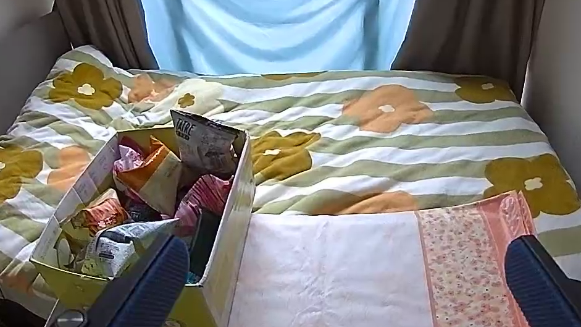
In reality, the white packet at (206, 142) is 10 centimeters wide.
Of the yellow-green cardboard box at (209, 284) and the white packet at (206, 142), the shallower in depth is the yellow-green cardboard box.
